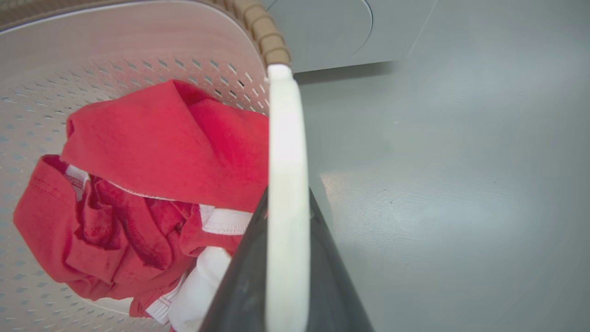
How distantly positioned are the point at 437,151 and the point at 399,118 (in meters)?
0.047

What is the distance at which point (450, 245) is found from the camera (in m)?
0.193

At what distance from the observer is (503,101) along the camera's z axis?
0.202 metres

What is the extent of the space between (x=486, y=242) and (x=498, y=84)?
0.147 metres

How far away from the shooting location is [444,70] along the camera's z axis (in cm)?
21.8

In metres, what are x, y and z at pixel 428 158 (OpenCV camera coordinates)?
(0.122, -0.023, 0.208)

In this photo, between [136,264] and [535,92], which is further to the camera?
[535,92]

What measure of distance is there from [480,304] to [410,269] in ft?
0.213

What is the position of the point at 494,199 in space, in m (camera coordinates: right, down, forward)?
(0.171, 0.013, 0.191)

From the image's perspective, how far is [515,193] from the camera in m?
0.188

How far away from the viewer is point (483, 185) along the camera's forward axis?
0.638 feet

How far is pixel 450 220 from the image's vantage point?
19.5 cm

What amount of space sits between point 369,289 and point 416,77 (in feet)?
0.684

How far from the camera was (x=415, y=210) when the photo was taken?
0.666 ft

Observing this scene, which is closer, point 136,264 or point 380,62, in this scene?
point 136,264

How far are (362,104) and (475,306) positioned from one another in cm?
20.9

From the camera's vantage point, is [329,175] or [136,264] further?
[329,175]

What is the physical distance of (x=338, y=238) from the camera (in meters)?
0.215

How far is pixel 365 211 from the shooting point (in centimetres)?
21.3

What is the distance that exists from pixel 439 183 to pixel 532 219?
0.260ft

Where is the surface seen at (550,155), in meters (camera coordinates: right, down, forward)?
(0.220, -0.025, 0.186)
